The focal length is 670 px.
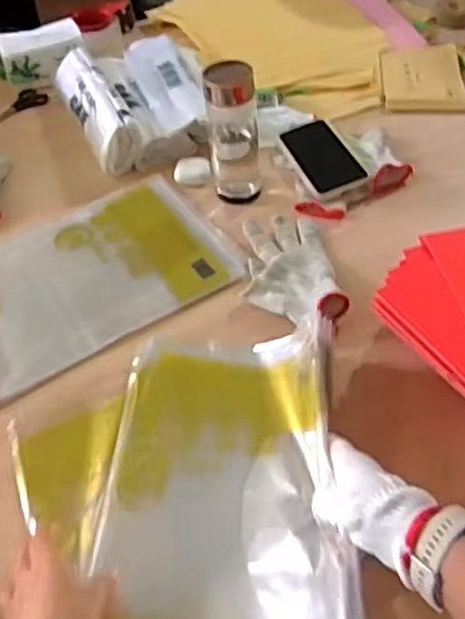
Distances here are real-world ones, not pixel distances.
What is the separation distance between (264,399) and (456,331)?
190 mm

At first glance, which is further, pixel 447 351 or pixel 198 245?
pixel 198 245

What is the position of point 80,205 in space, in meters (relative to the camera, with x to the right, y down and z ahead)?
(-0.209, -0.144, 0.915)

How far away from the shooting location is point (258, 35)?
3.898 ft

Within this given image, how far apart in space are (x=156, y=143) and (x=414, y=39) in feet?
1.772

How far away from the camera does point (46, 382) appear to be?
72.2 centimetres

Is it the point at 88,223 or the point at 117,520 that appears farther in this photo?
the point at 88,223

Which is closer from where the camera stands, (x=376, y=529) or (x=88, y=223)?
(x=376, y=529)

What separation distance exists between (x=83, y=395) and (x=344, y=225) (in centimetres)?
39.0

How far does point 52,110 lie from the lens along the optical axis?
109.8 centimetres

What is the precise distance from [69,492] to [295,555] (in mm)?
206

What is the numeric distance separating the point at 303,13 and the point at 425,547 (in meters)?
1.045

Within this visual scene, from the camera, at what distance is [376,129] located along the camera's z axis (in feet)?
3.194

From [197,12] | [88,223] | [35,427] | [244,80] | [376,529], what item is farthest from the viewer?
[197,12]

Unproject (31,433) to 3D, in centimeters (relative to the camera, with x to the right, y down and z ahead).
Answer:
(-19.5, 11.6, 68.6)

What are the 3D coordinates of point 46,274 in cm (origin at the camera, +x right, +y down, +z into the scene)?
(-22.7, -4.5, 82.8)

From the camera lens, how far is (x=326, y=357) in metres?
0.647

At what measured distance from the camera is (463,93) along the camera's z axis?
41.01 inches

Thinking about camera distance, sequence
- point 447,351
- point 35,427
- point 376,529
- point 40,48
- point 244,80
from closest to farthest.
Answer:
point 376,529, point 447,351, point 35,427, point 244,80, point 40,48

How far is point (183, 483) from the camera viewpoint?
640 mm

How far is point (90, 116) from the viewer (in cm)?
98.9

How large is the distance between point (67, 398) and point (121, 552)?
0.166 m

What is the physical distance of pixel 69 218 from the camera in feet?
2.947
